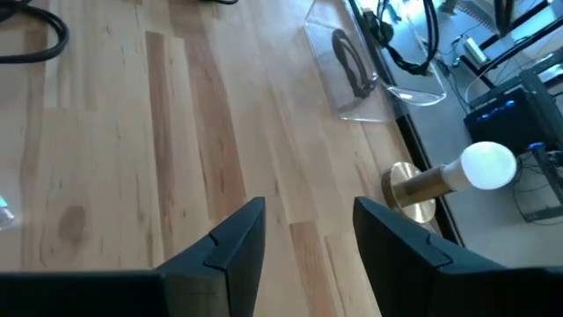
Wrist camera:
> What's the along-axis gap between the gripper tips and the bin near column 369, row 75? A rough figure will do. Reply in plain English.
That'd be 33 centimeters.
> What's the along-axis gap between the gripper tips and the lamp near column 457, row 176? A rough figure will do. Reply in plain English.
That'd be 23 centimeters.
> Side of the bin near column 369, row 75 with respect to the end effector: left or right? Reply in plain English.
Confirmed: right.
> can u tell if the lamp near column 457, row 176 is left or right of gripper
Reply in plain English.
It's right for the lamp near column 457, row 176.
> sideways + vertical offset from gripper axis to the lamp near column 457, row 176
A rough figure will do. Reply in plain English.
The gripper should go 21 centimeters right and 9 centimeters down.
